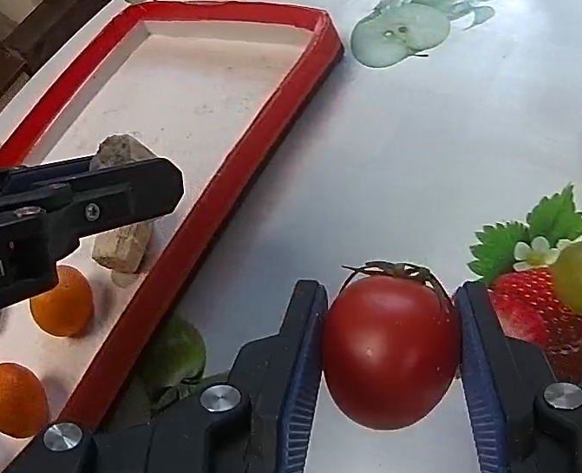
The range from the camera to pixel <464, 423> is 6.7 inches.
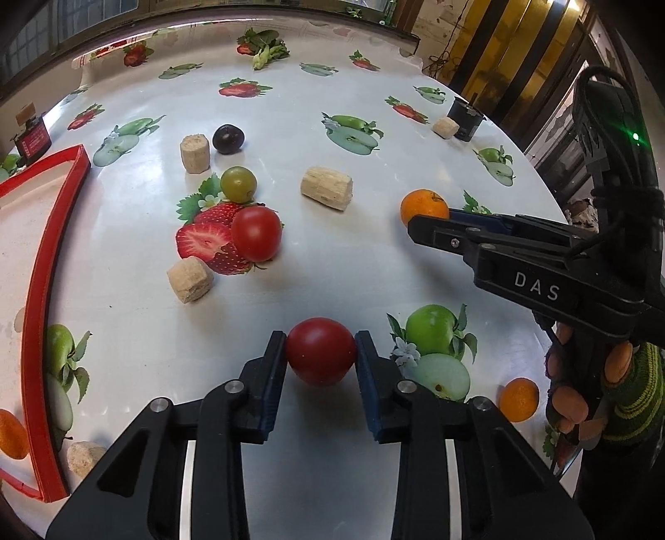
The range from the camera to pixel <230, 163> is 7.8 inches.
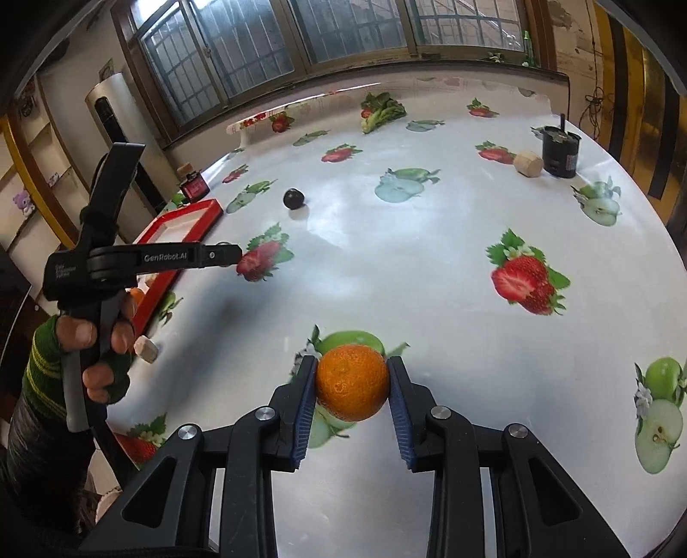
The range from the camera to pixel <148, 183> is 56.5 inches.
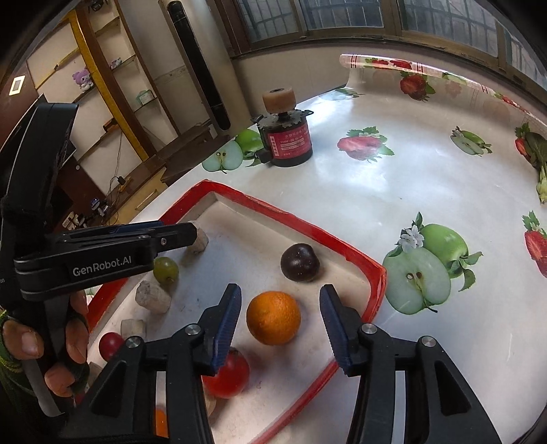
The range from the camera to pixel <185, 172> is 37.2 inches.
